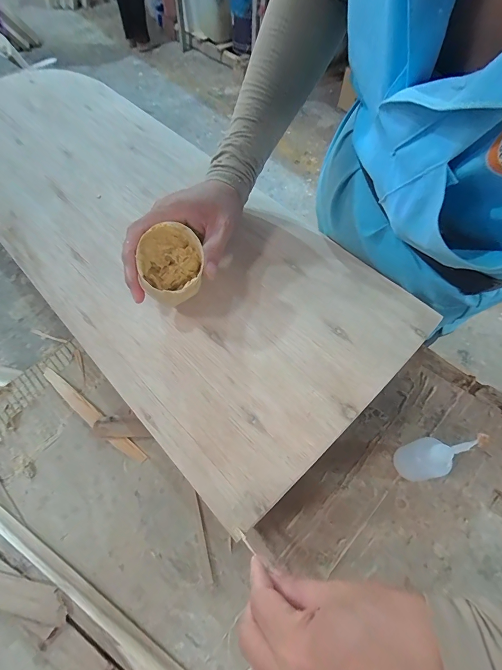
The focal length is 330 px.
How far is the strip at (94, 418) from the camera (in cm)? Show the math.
Edge pixels: (44, 371), (142, 462)
Physical size ~ 14.7 cm
Size in the image = sqrt((142 - 44)**2 + (462 - 371)**2) = 134 px
Distance from the camera = focal length * physical size / size in the image = 330 * 14.7 / 134 = 36.2 cm
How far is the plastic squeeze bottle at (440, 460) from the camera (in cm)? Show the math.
Edge pixels: (393, 465), (486, 435)
Physical size ~ 8.5 cm
Size in the image = sqrt((486 - 393)**2 + (465 - 435)**2) = 98 px
Distance from the camera = focal length * physical size / size in the image = 330 * 8.5 / 98 = 28.6 cm
